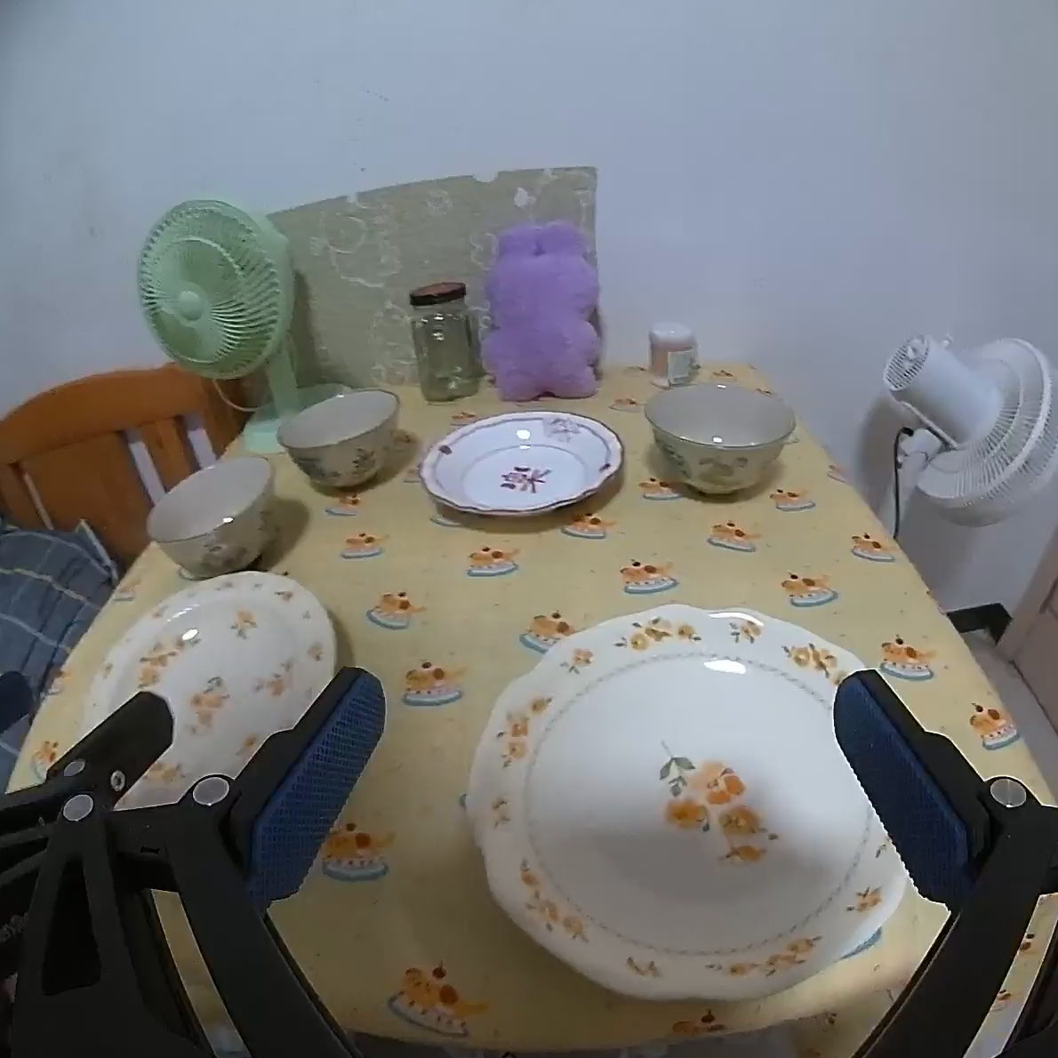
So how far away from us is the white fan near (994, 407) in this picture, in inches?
23.4 inches.

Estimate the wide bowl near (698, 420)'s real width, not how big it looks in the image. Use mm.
101 millimetres.

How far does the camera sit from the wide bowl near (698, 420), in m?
0.493 metres.

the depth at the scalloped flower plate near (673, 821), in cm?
23.2 centimetres.

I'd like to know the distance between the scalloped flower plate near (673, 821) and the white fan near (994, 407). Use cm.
67.7 centimetres.

